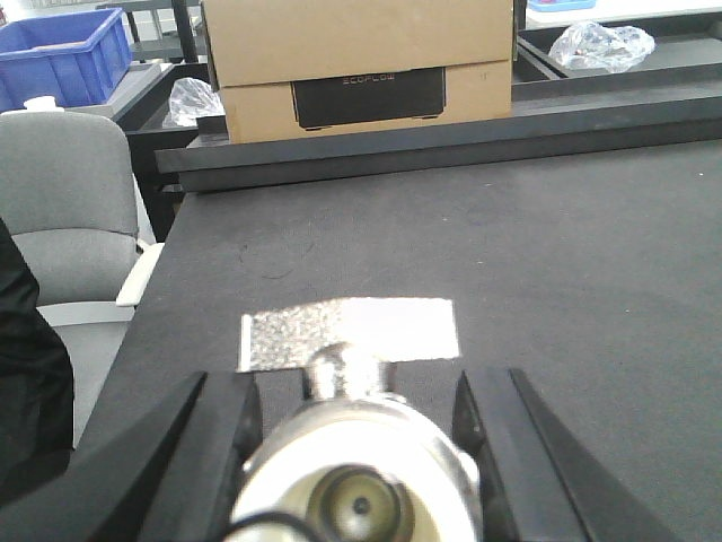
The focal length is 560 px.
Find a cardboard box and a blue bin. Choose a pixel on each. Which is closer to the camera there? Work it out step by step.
Cardboard box: at (309, 68), depth ≈ 84.7 cm
Blue bin: at (71, 57), depth ≈ 132.2 cm
Comparison: 84.7 < 132.2
Answer: cardboard box
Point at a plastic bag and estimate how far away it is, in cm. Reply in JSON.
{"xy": [588, 45], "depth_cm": 156.0}
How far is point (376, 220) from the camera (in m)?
0.801
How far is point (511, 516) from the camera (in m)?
0.073
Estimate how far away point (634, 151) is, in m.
0.923
